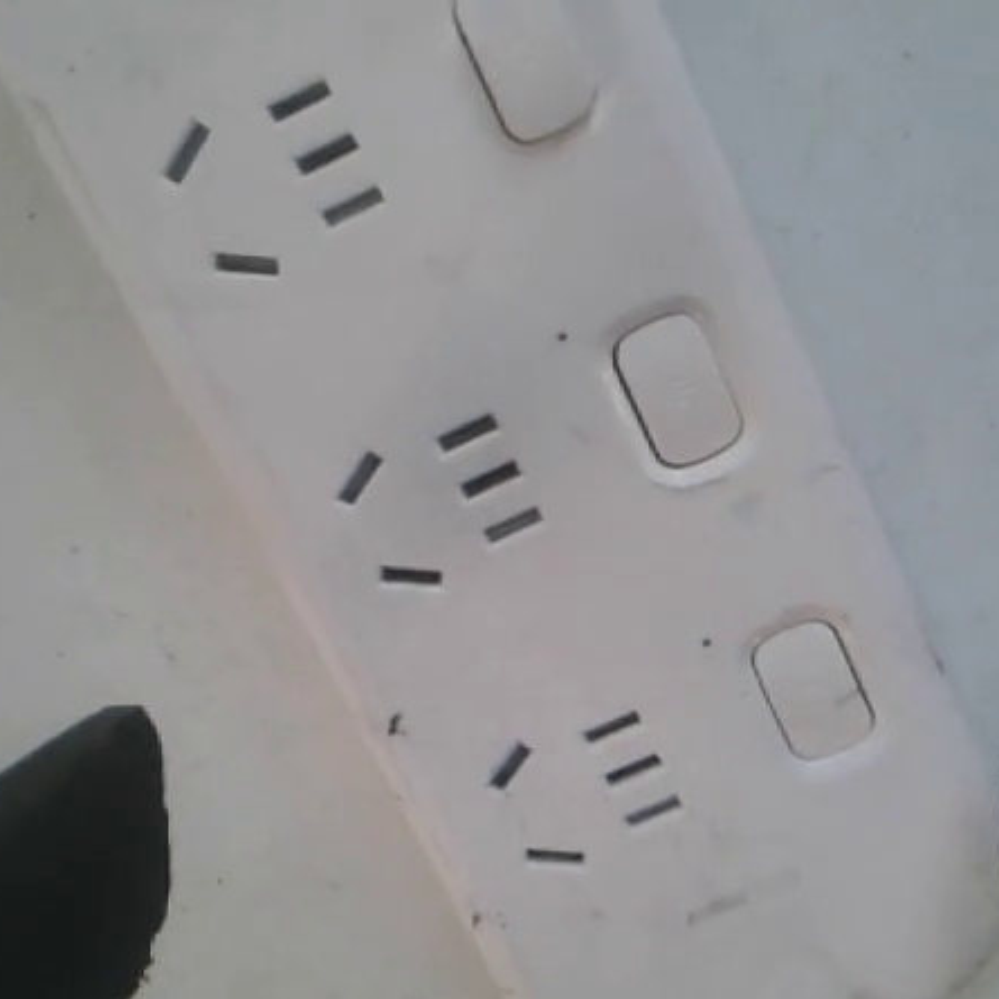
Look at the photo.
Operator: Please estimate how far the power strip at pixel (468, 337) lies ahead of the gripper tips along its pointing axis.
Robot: about 0.029 m
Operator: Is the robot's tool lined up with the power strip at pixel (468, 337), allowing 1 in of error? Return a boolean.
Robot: false
